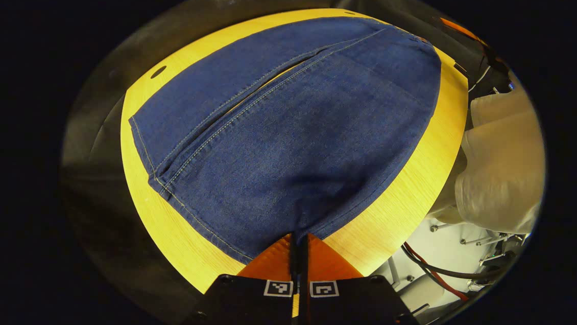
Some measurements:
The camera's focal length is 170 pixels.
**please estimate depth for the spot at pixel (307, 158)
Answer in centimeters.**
approx. 13.0 centimeters

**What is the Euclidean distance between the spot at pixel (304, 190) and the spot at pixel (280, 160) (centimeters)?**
approx. 3.4 centimeters

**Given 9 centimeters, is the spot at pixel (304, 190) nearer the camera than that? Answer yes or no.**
no

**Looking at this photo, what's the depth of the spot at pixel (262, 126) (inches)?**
approx. 5.5 inches

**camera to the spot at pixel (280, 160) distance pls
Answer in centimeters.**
approx. 13.1 centimeters

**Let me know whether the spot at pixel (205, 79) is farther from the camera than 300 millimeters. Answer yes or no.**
no

